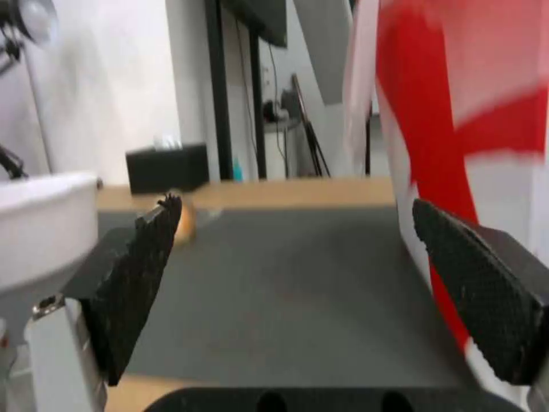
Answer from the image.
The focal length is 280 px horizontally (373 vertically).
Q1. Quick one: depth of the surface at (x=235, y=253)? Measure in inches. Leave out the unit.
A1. 17.7

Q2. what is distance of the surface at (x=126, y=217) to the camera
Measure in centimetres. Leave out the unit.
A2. 65.5

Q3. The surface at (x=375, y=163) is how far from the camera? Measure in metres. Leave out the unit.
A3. 2.983

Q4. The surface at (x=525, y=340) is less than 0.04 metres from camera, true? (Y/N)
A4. N.

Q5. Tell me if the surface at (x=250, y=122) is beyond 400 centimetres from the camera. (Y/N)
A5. N.

